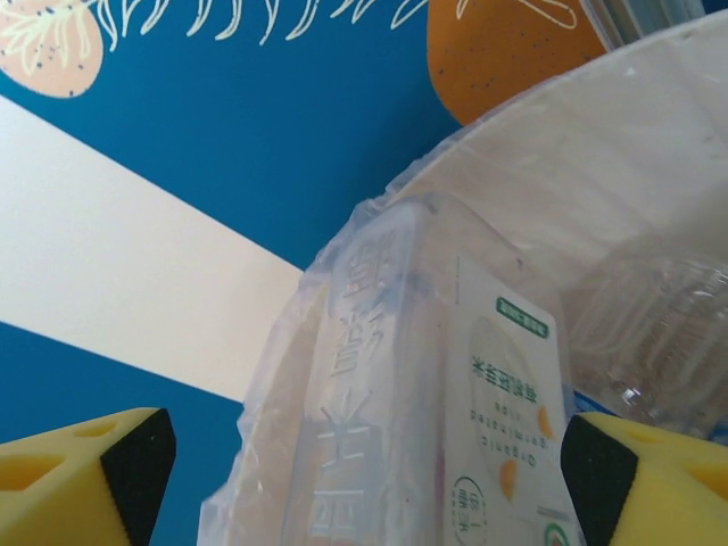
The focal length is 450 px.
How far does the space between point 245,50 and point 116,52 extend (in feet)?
0.20

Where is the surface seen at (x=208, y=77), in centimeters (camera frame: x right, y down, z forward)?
(-8.2, -10.4, 23.7)

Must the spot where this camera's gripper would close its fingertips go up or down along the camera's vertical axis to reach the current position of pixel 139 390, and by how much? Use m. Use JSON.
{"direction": "down", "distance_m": 0.051}

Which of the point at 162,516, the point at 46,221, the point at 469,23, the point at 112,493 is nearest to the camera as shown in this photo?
the point at 112,493

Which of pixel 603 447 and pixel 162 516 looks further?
pixel 162 516

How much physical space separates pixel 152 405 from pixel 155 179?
17.6cm

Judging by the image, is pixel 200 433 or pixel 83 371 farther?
pixel 200 433

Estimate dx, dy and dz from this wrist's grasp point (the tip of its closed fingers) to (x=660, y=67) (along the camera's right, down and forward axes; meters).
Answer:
(0.093, -0.098, 0.046)

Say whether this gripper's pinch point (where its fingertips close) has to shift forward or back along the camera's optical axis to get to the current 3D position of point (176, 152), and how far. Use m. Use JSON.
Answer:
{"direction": "forward", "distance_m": 0.156}

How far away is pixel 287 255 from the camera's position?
0.30 metres

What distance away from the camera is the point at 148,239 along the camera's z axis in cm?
26.9

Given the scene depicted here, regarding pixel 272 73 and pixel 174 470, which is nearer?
pixel 272 73

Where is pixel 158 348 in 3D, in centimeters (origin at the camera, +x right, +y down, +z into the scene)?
(-14.1, 5.3, 30.9)

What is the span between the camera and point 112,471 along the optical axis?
0.240ft

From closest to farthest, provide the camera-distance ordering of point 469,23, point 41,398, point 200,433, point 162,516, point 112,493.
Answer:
point 112,493 < point 469,23 < point 41,398 < point 200,433 < point 162,516

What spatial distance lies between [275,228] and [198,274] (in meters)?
0.06

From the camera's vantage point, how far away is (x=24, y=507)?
5.7 centimetres

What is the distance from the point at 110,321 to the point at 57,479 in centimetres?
25.4

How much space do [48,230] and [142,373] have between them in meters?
0.12

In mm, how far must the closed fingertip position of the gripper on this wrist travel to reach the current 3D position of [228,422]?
305

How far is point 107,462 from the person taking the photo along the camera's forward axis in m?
0.07

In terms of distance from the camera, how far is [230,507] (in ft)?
0.54

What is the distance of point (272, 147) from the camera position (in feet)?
0.87

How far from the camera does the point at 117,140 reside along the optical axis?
0.779 ft

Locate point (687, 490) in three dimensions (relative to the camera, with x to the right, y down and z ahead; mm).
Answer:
(45, 30, 62)

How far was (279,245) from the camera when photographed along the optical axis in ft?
0.98

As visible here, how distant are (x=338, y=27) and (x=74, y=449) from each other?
0.24m
